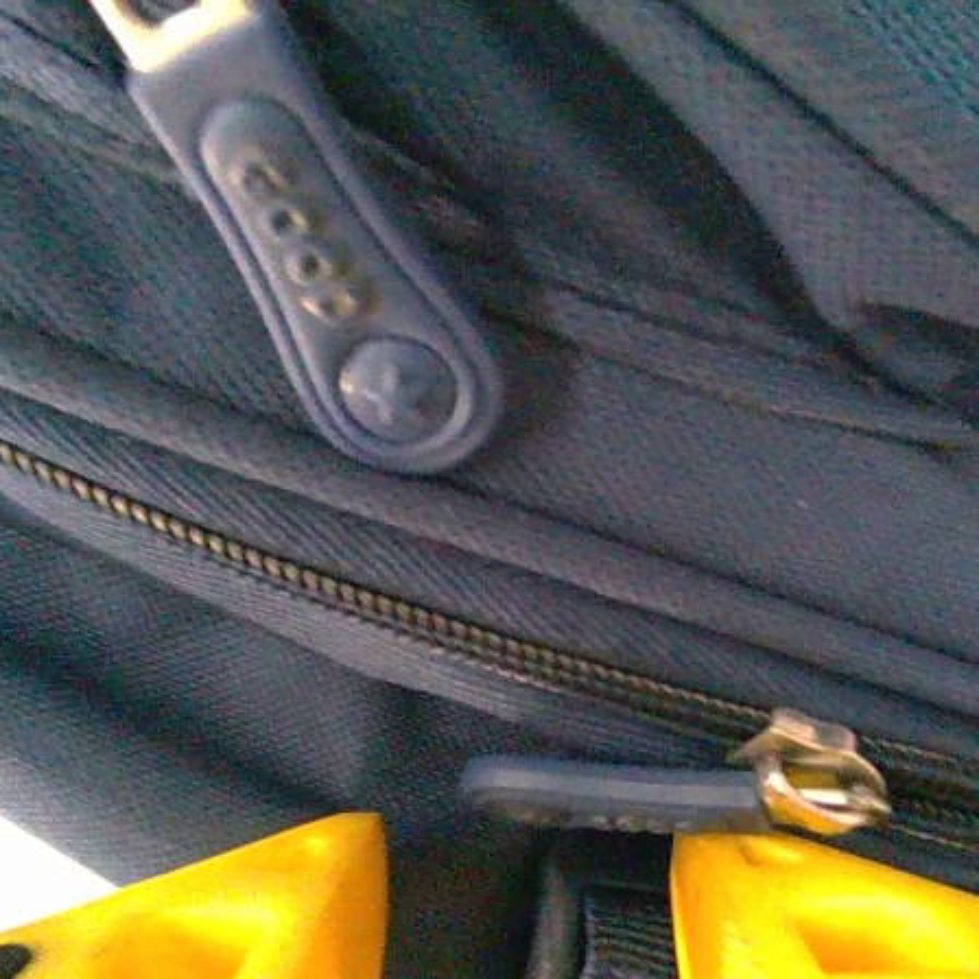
Q1. what's the forward distance to the bag @ <245, 470> from the fingertips along the gripper's pointing direction
(Unit: centimetres) Reply in plain English.
A1. The fingertips would come level with the bag @ <245, 470> after a forward move of 0.6 centimeters.

Q2. How big is the sideways gap from the hand to the bag @ <245, 470>, and which way? (Unit: centimetres) Reply in plain English.
A2. Laterally, the bag @ <245, 470> lies away from the gripper tips by 2.7 centimeters left.

Q3. What planar nudge makes the fingers point straight at the zipper slider @ <390, 366>? (Unit: centimetres) Reply in plain English.
A3. Before approaching the zipper slider @ <390, 366>, the arm must first move 1.2 centimeters left and 5.3 centimeters up.

